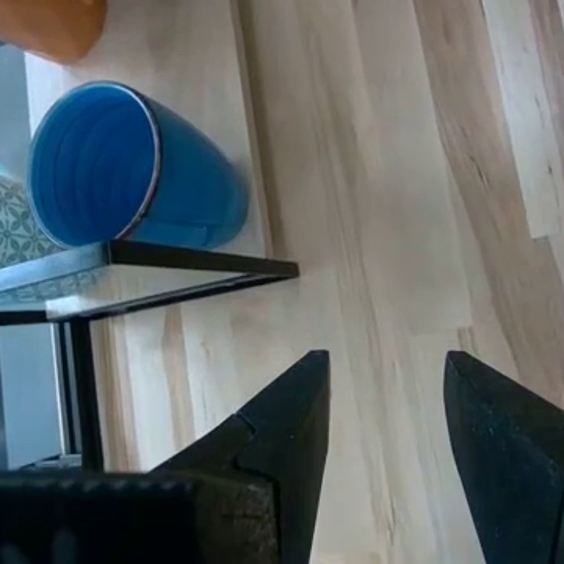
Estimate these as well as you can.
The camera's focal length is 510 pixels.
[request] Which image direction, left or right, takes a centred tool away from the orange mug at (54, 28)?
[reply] Right.
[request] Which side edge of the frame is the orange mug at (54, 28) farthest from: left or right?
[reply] Right.
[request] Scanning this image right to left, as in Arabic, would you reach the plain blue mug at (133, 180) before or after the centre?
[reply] After.
